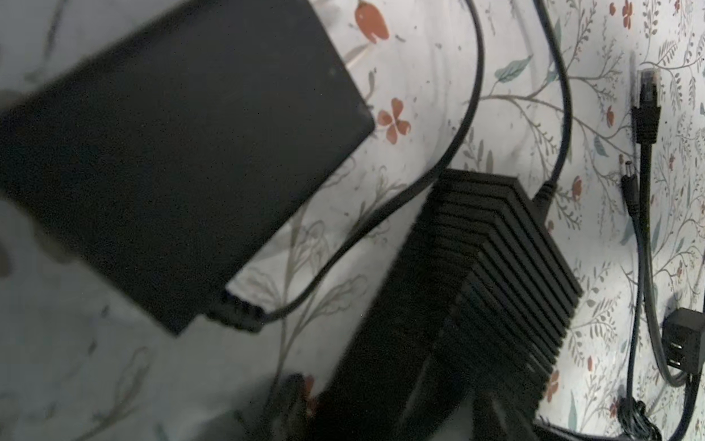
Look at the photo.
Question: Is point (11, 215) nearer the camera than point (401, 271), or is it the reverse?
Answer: point (11, 215)

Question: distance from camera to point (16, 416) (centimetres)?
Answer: 7.3 centimeters

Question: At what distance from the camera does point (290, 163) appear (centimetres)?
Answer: 6.7 centimeters

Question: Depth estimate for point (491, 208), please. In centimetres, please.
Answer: 10.3 centimeters

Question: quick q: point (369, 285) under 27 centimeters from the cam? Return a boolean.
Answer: true

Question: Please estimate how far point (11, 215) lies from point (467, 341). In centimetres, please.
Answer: 9.6 centimeters

